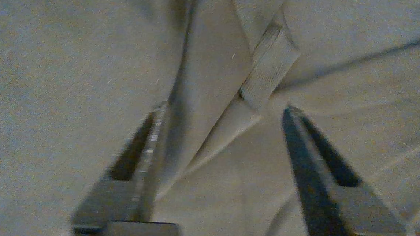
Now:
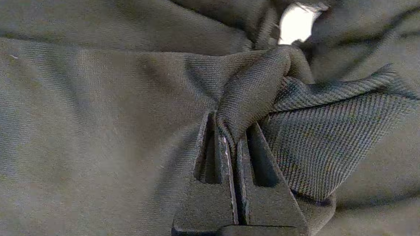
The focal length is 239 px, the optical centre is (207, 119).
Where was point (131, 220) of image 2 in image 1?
[83, 130]
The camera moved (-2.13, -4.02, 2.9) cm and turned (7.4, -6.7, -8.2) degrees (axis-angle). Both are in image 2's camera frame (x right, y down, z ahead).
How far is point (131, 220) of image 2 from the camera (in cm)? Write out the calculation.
Same point in image 1: (83, 130)
Lens distortion: small
Without the rotation = (83, 130) rotated by (-7.4, 6.7, 8.2) degrees = (113, 145)
Shift in y = 145 - 220 = -75 px
Pixels from centre = 145 - 119 = 26 px
Depth = (focal length * move down - pixels from centre * move ahead) / shift = (239 * (-4.02) - 26 * 2.9) / (-75) = (-960.78 - 75.4) / (-75) = -1036.18 / (-75) = 13.8 cm
